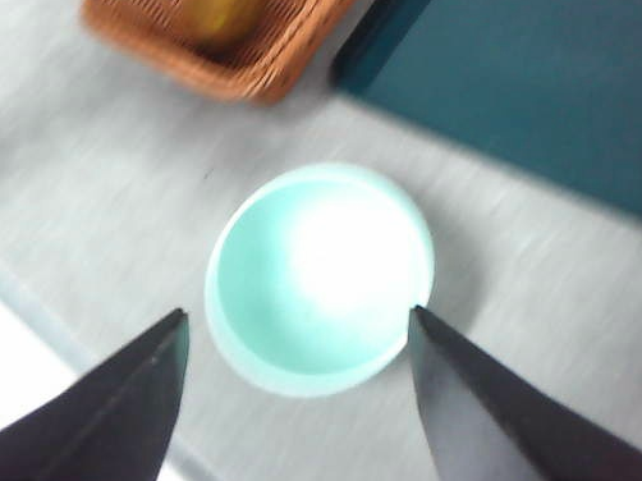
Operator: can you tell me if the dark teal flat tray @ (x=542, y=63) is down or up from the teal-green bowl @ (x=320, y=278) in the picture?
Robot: Up
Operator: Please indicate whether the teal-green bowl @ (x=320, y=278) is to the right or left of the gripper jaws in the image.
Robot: Right
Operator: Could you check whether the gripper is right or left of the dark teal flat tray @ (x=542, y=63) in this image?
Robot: Left
